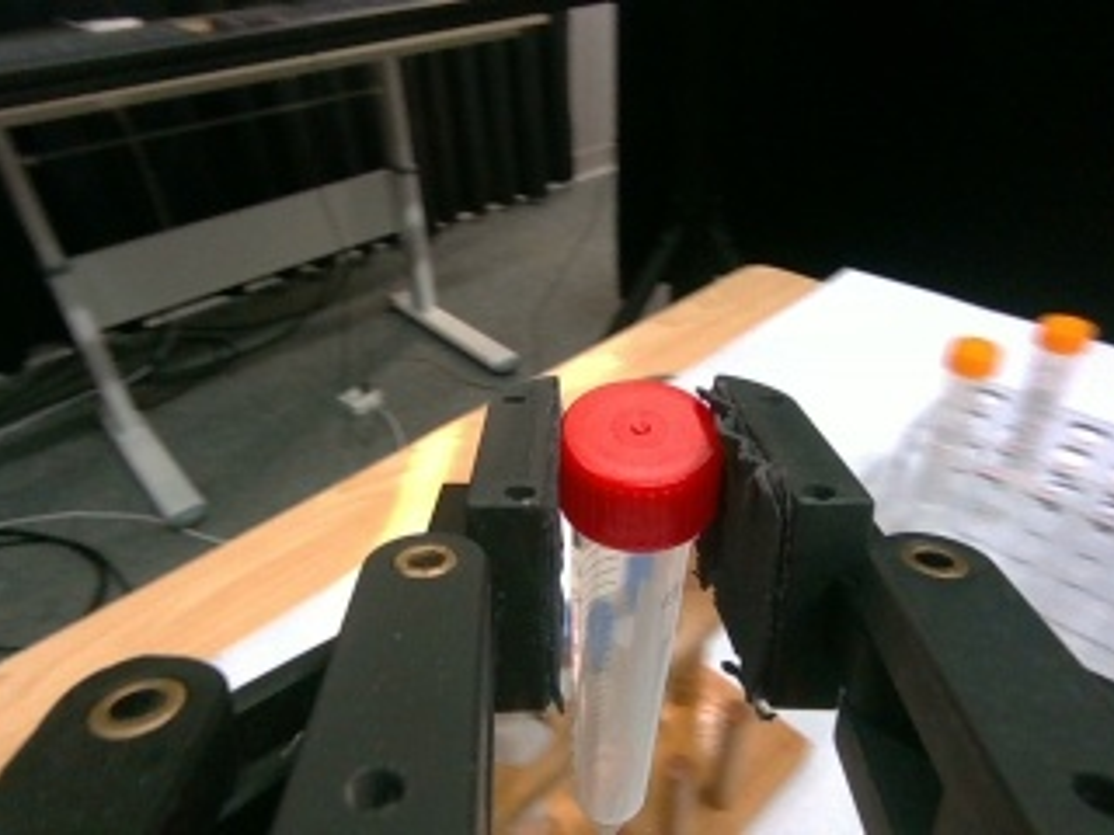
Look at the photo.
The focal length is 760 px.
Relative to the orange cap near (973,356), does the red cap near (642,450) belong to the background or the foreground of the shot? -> The foreground.
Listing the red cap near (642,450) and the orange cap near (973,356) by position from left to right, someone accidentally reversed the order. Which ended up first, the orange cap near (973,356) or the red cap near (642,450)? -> The orange cap.
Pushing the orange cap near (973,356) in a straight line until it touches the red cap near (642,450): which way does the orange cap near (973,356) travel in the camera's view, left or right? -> Left.
